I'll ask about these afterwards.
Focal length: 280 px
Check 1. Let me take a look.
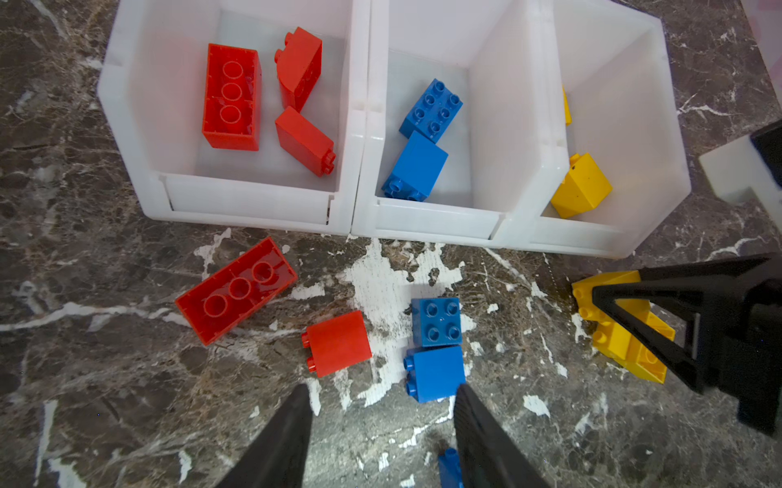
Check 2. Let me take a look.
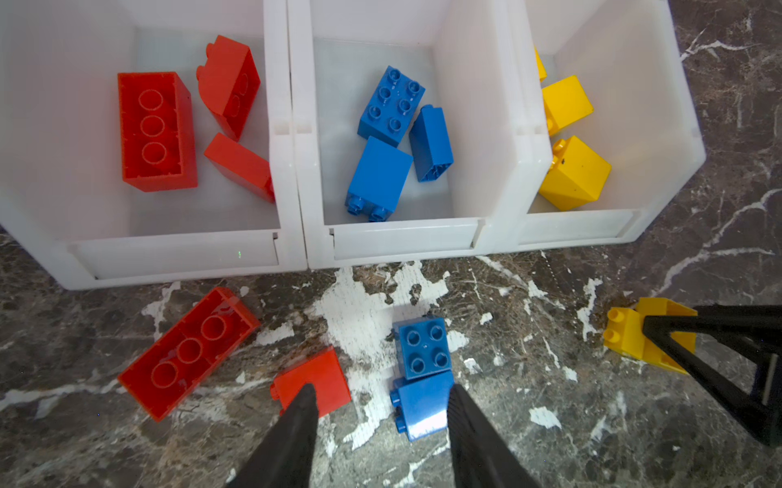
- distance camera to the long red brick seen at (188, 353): 15.5 cm
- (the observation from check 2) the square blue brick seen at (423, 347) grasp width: 3.2 cm
